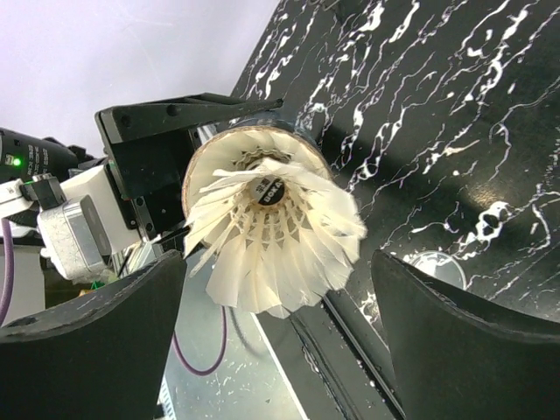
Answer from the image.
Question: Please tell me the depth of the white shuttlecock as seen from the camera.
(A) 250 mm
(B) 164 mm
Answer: (B) 164 mm

